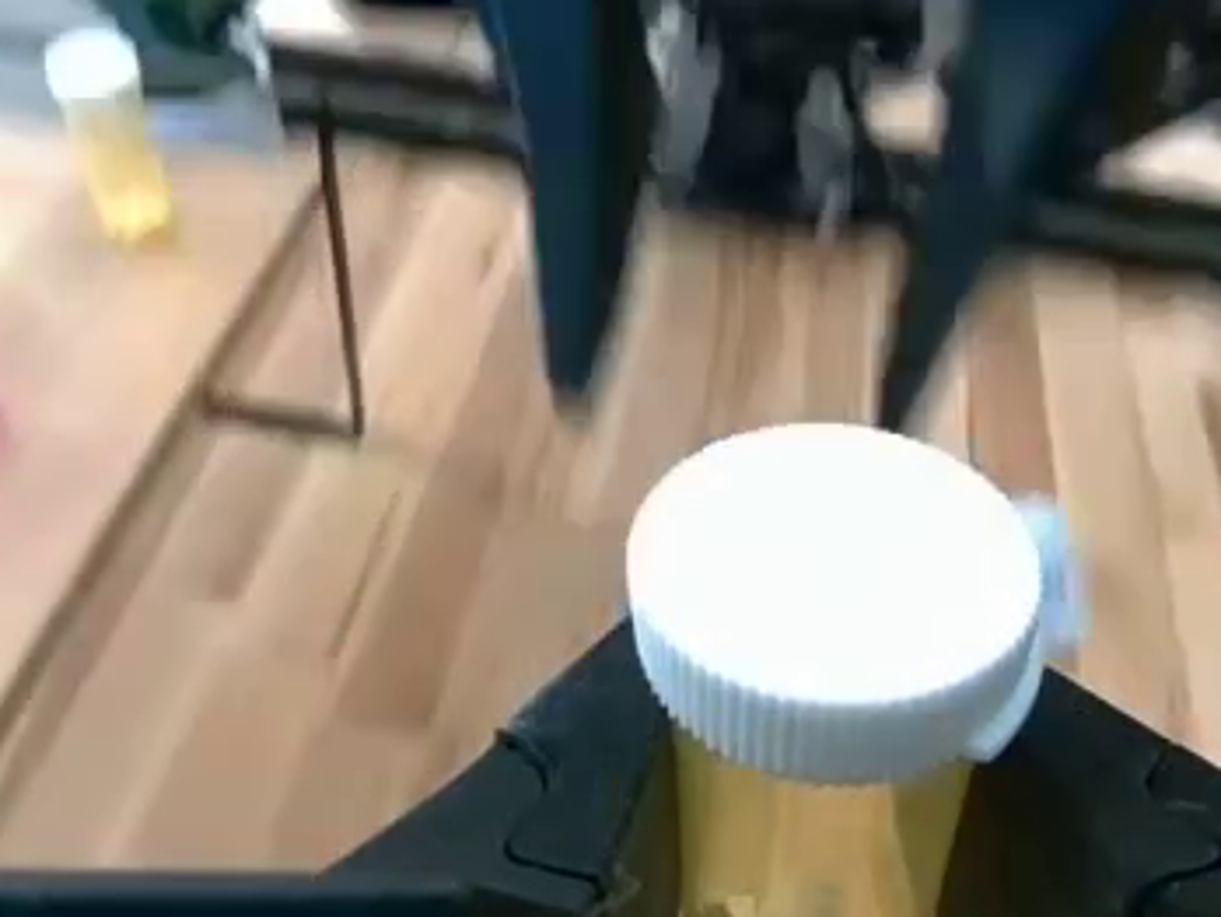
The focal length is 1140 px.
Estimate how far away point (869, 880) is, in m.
0.082
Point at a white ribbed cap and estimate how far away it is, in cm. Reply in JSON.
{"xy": [92, 68], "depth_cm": 36.0}
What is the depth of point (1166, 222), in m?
0.706
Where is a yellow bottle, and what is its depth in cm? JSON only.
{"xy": [848, 586], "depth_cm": 7.8}
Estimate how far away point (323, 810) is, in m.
0.417
